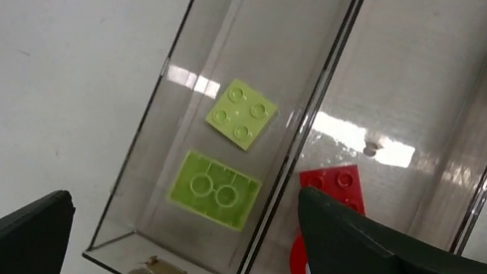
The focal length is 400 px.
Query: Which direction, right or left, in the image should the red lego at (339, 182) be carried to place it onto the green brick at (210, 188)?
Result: left
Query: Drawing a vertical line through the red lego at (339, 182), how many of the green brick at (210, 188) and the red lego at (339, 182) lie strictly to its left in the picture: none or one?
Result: one
